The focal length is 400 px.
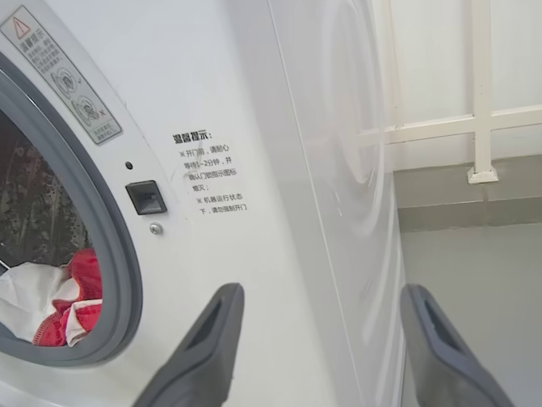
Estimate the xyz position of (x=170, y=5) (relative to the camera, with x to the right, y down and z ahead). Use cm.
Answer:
(-4.3, -8.6, 18.3)

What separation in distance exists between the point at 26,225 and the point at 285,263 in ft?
1.763

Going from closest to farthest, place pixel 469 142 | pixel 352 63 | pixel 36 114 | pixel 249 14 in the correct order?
1. pixel 249 14
2. pixel 36 114
3. pixel 352 63
4. pixel 469 142

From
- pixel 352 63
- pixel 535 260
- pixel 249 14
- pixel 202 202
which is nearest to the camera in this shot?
pixel 249 14

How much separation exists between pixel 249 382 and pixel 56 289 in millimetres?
292

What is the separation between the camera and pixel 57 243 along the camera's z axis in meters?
0.654

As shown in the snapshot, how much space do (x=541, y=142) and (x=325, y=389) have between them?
1013 mm

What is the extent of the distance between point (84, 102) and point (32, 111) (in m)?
0.042

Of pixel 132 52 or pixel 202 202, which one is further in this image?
pixel 202 202

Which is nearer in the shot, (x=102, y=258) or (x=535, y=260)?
(x=102, y=258)

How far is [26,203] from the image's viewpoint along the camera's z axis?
62.7 centimetres

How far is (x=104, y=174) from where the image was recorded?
269 millimetres

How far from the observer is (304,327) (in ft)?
0.800

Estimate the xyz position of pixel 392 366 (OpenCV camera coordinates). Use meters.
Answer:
(0.164, 0.220, 0.509)

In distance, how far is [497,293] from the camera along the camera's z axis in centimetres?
74.1

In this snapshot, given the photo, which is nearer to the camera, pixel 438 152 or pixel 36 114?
pixel 36 114

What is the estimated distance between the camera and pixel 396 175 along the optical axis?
1.101 metres

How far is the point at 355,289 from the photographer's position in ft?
1.123

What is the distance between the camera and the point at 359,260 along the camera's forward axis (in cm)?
36.8

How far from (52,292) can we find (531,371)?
684 mm

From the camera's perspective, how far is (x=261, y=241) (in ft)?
0.739

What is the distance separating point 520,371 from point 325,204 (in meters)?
0.537

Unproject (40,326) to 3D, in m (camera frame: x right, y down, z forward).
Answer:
(-0.233, 0.126, 0.416)
